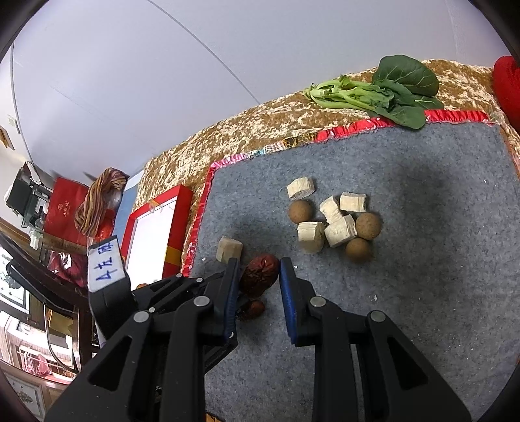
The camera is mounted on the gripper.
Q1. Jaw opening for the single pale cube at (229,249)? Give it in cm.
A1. I'd estimate 2.8 cm.

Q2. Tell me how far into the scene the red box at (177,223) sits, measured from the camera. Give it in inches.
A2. 11.7 in or so.

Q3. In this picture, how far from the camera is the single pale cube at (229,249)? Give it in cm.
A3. I'd estimate 21.7 cm.

